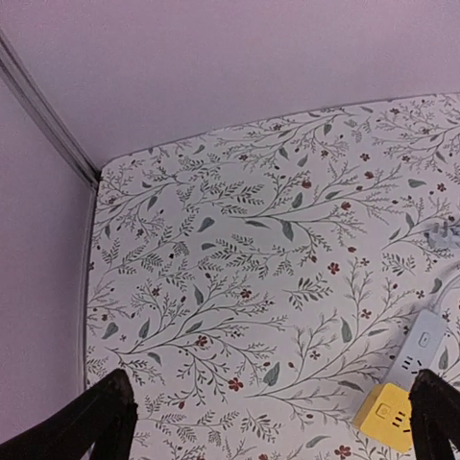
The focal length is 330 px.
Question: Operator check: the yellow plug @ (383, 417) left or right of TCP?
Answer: Right, no doubt.

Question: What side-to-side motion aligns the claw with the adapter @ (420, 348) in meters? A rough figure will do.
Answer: Roughly 0.18 metres right.

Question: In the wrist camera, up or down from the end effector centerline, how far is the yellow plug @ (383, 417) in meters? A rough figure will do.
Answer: Offset is 0.20 metres down.

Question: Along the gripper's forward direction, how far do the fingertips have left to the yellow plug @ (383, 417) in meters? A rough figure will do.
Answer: 0.11 metres in the pointing direction.

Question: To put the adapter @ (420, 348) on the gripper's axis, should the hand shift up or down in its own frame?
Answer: Move the gripper down.

